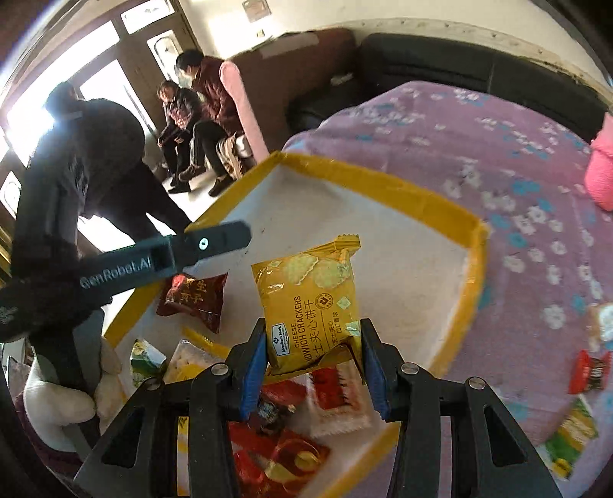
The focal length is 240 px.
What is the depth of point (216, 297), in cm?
17.5
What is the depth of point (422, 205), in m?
0.17
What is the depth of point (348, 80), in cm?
110.3
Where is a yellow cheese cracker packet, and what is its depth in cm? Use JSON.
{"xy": [310, 299], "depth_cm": 9.8}
